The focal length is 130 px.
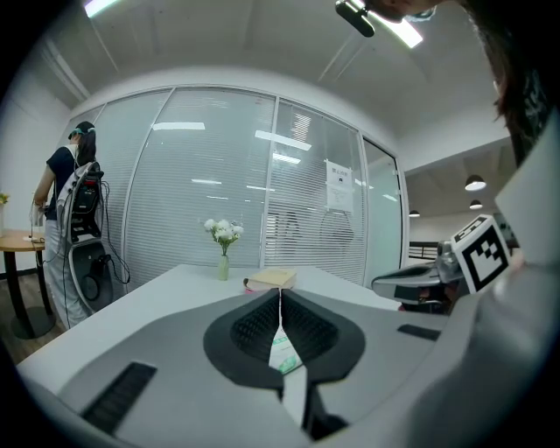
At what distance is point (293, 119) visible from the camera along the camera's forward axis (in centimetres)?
110.8

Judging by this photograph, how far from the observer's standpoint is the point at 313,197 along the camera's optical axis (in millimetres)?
1096

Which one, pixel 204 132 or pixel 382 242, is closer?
pixel 204 132

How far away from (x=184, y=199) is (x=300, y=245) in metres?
0.931

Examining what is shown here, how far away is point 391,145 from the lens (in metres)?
1.635

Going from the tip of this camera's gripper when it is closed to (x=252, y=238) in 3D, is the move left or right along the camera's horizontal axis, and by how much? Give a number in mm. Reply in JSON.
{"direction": "left", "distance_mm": 203}

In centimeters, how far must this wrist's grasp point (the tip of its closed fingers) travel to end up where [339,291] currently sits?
57.0

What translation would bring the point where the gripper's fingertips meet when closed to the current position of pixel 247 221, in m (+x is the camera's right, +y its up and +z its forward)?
(-0.240, 0.073, 0.815)

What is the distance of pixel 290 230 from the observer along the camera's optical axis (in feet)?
3.313

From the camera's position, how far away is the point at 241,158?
0.939 m

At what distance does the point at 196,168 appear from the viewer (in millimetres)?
840

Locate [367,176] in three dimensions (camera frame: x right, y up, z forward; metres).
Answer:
(1.020, 0.566, 1.332)

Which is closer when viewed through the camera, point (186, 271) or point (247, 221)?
point (186, 271)

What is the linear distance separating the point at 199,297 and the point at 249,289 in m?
0.189

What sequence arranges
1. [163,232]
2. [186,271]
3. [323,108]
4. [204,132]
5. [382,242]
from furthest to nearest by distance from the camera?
[382,242] → [323,108] → [204,132] → [163,232] → [186,271]

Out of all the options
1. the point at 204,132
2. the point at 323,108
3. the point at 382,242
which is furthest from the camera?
the point at 382,242

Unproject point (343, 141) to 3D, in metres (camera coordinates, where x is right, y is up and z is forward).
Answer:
(0.731, 0.960, 1.287)

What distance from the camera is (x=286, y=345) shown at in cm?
19.2

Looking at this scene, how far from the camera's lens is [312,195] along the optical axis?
3.588 ft

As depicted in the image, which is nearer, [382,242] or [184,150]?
[184,150]

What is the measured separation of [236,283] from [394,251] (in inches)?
81.66

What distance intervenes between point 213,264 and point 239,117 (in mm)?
1232

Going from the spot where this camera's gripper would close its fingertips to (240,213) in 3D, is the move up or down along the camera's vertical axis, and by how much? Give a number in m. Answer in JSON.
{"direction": "up", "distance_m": 0.136}

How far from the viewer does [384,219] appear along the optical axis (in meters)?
1.477

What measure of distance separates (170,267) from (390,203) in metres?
2.565

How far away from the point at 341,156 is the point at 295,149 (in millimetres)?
555

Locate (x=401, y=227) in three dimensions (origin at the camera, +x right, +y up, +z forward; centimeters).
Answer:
(187.6, -5.1, 162.1)
